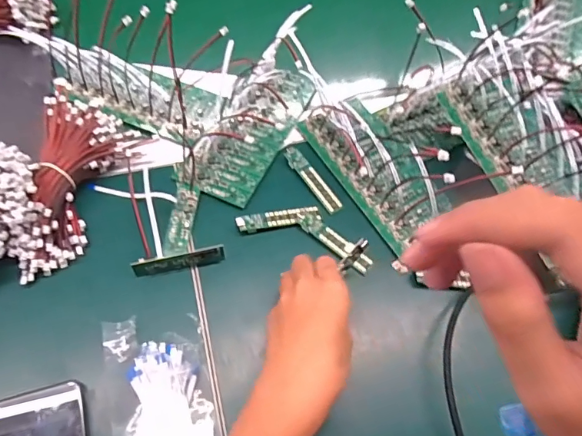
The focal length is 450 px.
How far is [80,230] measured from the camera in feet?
1.365

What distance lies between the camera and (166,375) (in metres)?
0.359

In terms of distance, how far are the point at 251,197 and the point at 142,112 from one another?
16.8cm

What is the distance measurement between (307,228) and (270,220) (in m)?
0.037

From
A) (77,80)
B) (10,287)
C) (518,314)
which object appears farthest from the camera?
(77,80)

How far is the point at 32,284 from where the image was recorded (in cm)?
39.4

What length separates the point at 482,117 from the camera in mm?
449

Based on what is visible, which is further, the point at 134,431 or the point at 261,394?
the point at 134,431

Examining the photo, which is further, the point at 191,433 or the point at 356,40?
the point at 356,40

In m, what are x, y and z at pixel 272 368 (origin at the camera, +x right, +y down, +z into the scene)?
(-0.013, 0.100, 0.302)

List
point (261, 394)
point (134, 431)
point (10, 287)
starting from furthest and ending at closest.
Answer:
point (10, 287) → point (134, 431) → point (261, 394)

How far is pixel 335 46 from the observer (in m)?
0.924

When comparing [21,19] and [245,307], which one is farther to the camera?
[21,19]

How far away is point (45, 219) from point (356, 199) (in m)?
0.296

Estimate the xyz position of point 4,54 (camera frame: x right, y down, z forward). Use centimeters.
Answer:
(-35.5, -20.4, 53.5)

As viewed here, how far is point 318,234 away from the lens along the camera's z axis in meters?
0.436

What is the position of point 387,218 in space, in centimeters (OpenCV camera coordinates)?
(9.3, 0.0, 45.0)

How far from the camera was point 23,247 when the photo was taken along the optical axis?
38.8 cm

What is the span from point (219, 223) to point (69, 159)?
158mm

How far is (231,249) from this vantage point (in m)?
0.428

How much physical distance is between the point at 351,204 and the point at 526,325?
32.3cm

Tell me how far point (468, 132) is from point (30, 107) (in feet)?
1.545

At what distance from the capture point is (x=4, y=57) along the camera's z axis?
0.534 metres
